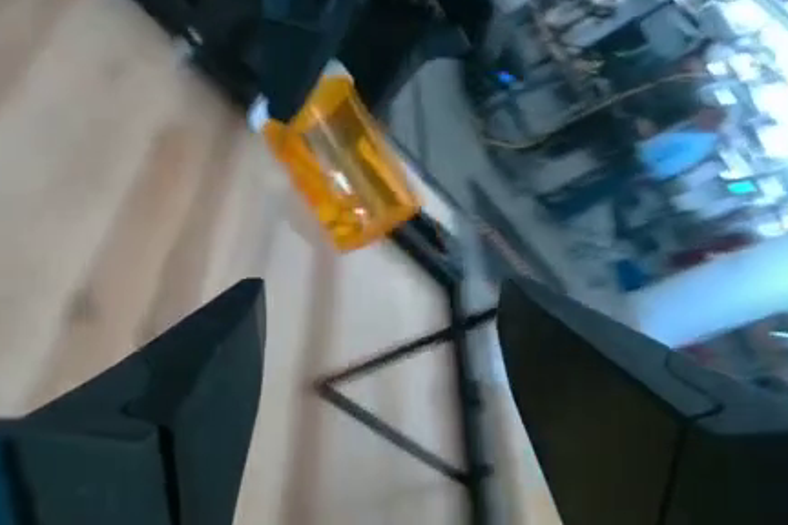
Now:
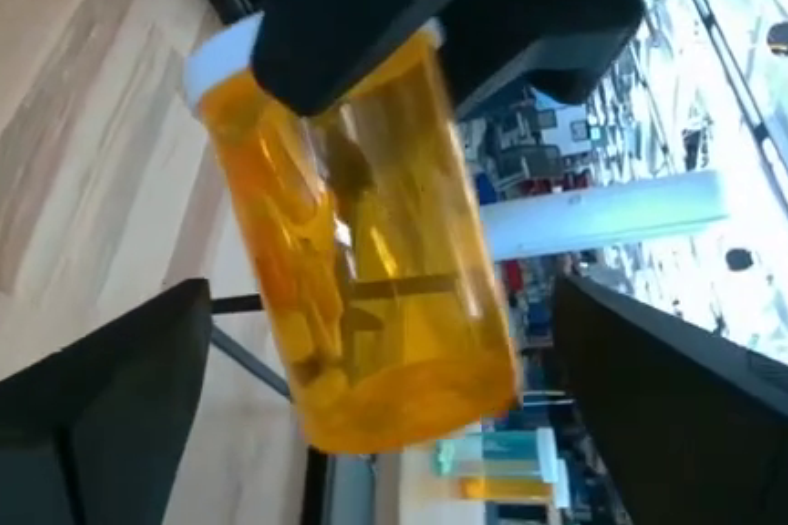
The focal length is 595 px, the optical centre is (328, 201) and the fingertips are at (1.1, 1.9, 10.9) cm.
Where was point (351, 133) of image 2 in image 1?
[330, 138]
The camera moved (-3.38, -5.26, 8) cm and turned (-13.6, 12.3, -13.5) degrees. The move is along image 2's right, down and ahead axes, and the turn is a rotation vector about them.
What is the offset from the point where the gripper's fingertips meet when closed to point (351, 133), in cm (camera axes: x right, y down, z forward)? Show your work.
In image 1: (330, 138)
Lens distortion: small
With the camera's turn undone = (330, 138) rotated by (13.6, -12.3, 13.5) degrees = (231, -27)
Shift in y = -27 - 133 = -160 px
Pixels from centre = -27 - 201 = -228 px
Depth = (focal length * move down - pixels from centre * move ahead) / shift = (595 * (-5.26) - (-228) * 8) / (-160) = (-3129.7 - (-1824)) / (-160) = -1305.7 / (-160) = 8.2 cm
Right of the camera = (x - centre x) * depth / focal length = (351 - 328) * 8.2 / 595 = 0.3 cm
Down from the camera = (y - centre y) * depth / focal length = (133 - 201) * 8.2 / 595 = -0.9 cm
Offset = (right, down, depth) - fingertips = (0.3, -0.9, 8.2) - (1.1, 1.9, 10.9) = (-0.8, -2.8, -2.7) cm
Would the fingertips close on that exact spot? no
